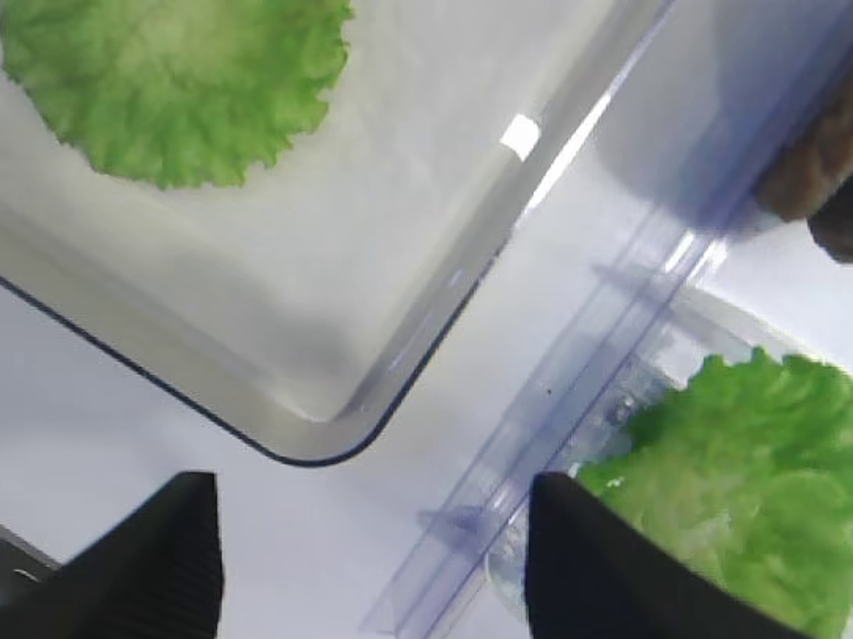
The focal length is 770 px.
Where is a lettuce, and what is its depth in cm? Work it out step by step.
Position in the image: (178, 93)
Opposite edges: (27, 93), (320, 93)
Apparent span = 320 - 27 = 293 px
True span: about 9.6 cm
Depth = focal length * true span / apparent span = 770 * 9.6 / 293 = 25.2 cm
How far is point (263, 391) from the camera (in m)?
0.280
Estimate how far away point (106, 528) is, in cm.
29.8
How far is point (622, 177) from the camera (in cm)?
25.8
